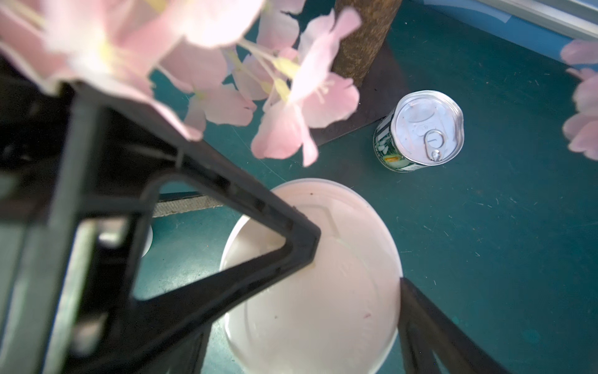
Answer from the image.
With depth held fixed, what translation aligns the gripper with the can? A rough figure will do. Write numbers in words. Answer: Right: five inches and up: one inch
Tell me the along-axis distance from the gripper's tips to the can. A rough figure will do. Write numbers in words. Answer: Six inches
